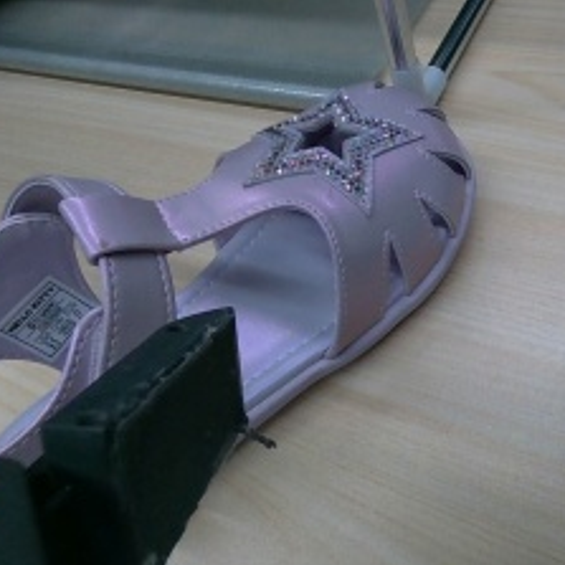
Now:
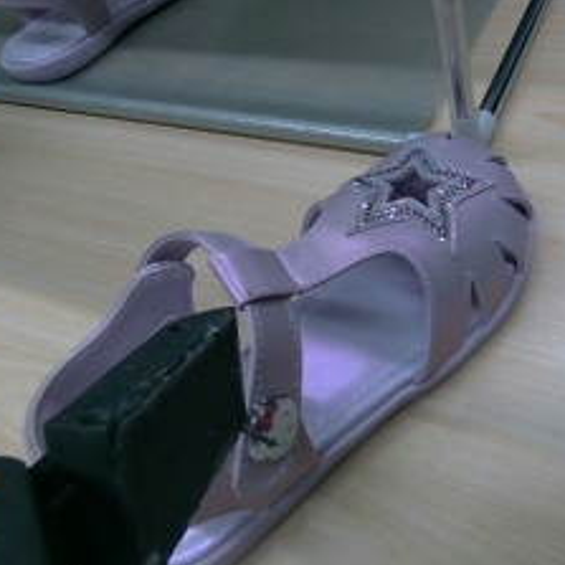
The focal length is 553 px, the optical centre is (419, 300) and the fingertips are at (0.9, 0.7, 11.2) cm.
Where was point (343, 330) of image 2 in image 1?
[253, 299]
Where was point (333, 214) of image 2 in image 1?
[234, 164]
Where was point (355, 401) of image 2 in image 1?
[258, 377]
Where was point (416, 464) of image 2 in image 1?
[326, 449]
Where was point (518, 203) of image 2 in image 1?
[451, 160]
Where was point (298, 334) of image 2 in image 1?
[172, 295]
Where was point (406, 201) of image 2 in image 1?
[316, 151]
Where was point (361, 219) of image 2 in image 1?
[262, 169]
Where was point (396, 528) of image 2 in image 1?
[297, 520]
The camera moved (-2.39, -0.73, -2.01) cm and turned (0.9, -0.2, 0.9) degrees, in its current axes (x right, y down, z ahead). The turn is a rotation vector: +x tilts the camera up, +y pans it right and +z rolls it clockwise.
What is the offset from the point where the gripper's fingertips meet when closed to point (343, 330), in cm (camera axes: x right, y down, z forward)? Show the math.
Match in image 1: (253, 299)
Lens distortion: small
Corrected for the turn = (253, 299) rotated by (-0.9, 0.2, -0.9) degrees = (255, 310)
Shift in x = 255 − 343 = -88 px
Pixels from centre = 255 − 419 = -164 px
Depth = (focal length × move right − pixels from centre × move ahead) ÷ shift = (553 × (-2.39) − (-164) × (-2.01)) ÷ (-88) = (-1321.67 − 329.64) ÷ (-88) = -1651.31 ÷ (-88) = 18.8 cm
Right of the camera = (x − centre x) × depth ÷ focal length = (343 − 419) × 18.8 ÷ 553 = -2.6 cm
Down from the camera = (y − centre y) × depth ÷ focal length = (330 − 300) × 18.8 ÷ 553 = 1.0 cm
Offset = (right, down, depth) − fingertips = (-2.6, 1.0, 18.8) − (0.9, 0.7, 11.2) = (-3.5, 0.3, 7.6) cm
Would closing now pinch that exact spot? no
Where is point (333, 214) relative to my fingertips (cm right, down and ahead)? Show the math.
Match in image 1: (234, 164)
Lens distortion: small
Corrected for the turn = (234, 164) rotated by (-0.9, 0.2, -0.9) degrees = (235, 176)
Shift in x = 235 − 333 = -98 px
Pixels from centre = 235 − 419 = -184 px
Depth = (focal length × move right − pixels from centre × move ahead) ÷ shift = (553 × (-2.39) − (-184) × (-2.01)) ÷ (-98) = (-1321.67 − 369.84) ÷ (-98) = -1691.51 ÷ (-98) = 17.3 cm
Right of the camera = (x − centre x) × depth ÷ focal length = (333 − 419) × 17.3 ÷ 553 = -2.7 cm
Down from the camera = (y − centre y) × depth ÷ focal length = (214 − 300) × 17.3 ÷ 553 = -2.7 cm
Offset = (right, down, depth) − fingertips = (-2.7, -2.7, 17.3) − (0.9, 0.7, 11.2) = (-3.6, -3.4, 6.1) cm
Would closing now pinch that exact spot? no
